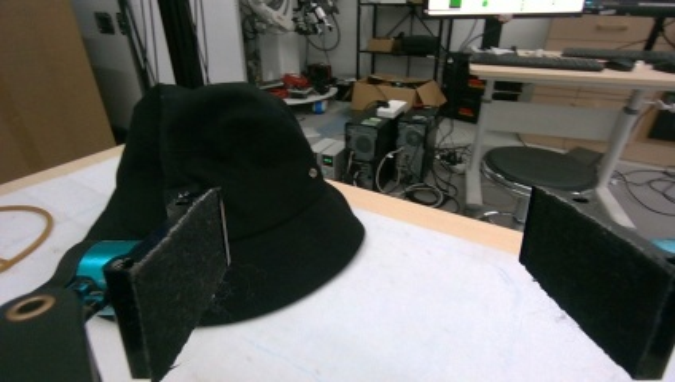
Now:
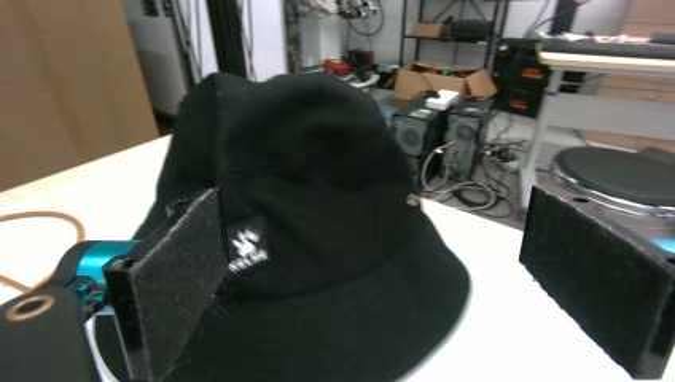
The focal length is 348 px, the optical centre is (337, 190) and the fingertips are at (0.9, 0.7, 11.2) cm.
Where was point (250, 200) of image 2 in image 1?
[187, 173]
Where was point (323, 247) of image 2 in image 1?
[245, 208]
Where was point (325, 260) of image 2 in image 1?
[246, 217]
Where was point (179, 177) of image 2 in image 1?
[133, 162]
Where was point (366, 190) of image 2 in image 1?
[277, 166]
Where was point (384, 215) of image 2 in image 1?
[291, 184]
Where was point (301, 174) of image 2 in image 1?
[227, 155]
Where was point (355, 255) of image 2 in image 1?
[269, 213]
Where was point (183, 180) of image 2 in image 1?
[136, 164]
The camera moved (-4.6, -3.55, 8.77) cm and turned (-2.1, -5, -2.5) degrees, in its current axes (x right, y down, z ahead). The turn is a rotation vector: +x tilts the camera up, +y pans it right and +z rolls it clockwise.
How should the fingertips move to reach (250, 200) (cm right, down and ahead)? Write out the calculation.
Match in image 1: (187, 173)
Lens distortion: small
Corrected for the turn = (187, 173) rotated by (2.1, 5, 2.5) degrees = (223, 155)
Shift in y = 155 - 200 = -45 px
Pixels from centre = 155 - 190 = -35 px
Depth = (focal length * move down - pixels from centre * move ahead) / shift = (348 * (-3.55) - (-35) * 8.77) / (-45) = (-1235.4 - (-306.95)) / (-45) = -928.45 / (-45) = 20.6 cm
Right of the camera = (x - centre x) * depth / focal length = (250 - 337) * 20.6 / 348 = -5.2 cm
Down from the camera = (y - centre y) * depth / focal length = (200 - 190) * 20.6 / 348 = 0.6 cm
From the fingertips = (right, down, depth) - fingertips = (-5.2, 0.6, 20.6) - (0.9, 0.7, 11.2) = (-6.1, -0.1, 9.4) cm
Between the fingers? no
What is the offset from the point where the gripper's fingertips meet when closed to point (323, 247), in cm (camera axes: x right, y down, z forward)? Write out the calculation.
Match in image 1: (245, 208)
Lens distortion: small
Corrected for the turn = (245, 208) rotated by (2.1, 5, 2.5) degrees = (277, 192)
Shift in y = 192 - 247 = -55 px
Pixels from centre = 192 - 190 = 2 px
Depth = (focal length * move down - pixels from centre * move ahead) / shift = (348 * (-3.55) - 2 * 8.77) / (-55) = (-1235.4 - 17.54) / (-55) = -1252.94 / (-55) = 22.8 cm
Right of the camera = (x - centre x) * depth / focal length = (323 - 337) * 22.8 / 348 = -0.9 cm
Down from the camera = (y - centre y) * depth / focal length = (247 - 190) * 22.8 / 348 = 3.7 cm
From the fingertips = (right, down, depth) - fingertips = (-0.9, 3.7, 22.8) - (0.9, 0.7, 11.2) = (-1.8, 3.0, 11.6) cm
Between the fingers? no
